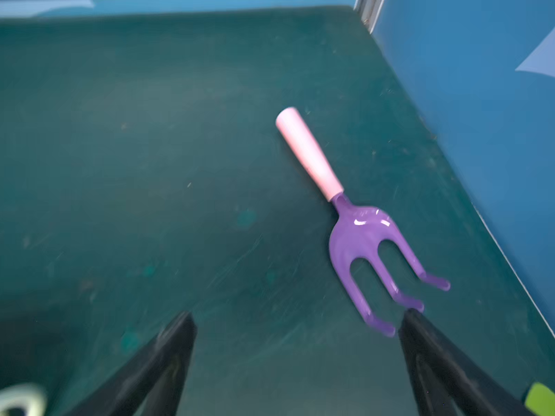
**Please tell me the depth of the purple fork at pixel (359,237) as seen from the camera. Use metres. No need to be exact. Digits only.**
0.22

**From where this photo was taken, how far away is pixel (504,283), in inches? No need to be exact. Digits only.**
9

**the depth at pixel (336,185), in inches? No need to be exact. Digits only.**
9

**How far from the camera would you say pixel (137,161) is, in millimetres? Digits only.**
241

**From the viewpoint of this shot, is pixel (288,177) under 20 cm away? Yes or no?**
no

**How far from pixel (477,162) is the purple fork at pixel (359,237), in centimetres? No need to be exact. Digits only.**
16

